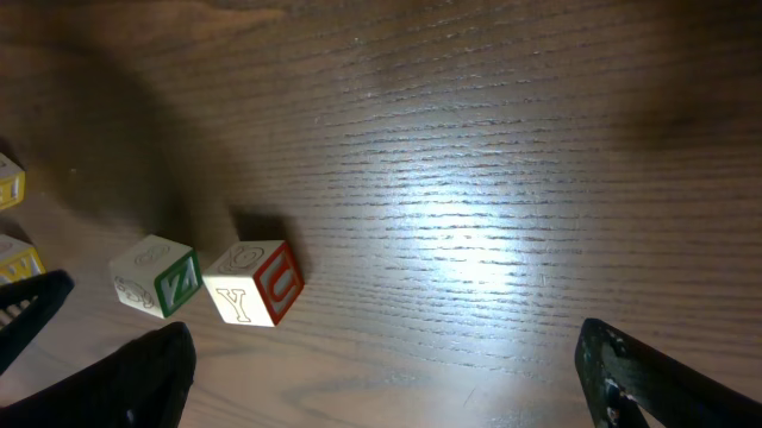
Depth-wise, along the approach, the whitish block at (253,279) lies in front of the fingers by 6 cm.
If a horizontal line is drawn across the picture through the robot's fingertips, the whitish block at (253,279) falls above it.
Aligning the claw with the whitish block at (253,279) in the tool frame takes 5 cm to the left and 2 cm down.
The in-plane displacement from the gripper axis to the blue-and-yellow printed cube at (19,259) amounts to 25 cm to the left and 7 cm down.
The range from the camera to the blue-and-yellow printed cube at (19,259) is 27 cm.
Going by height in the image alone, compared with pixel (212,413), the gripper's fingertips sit higher.
